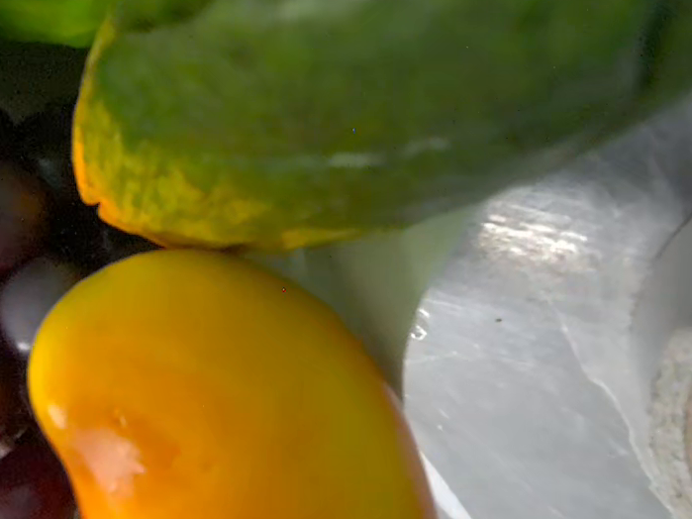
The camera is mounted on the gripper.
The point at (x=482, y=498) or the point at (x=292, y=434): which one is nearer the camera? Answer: The point at (x=292, y=434).
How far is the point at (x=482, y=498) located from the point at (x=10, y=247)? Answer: 146 mm.
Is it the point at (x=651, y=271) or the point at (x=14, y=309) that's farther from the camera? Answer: The point at (x=651, y=271).
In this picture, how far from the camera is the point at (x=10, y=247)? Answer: 99 mm.
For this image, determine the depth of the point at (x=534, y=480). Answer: 190 mm.
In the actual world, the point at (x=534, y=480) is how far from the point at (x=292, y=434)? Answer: 125 mm.
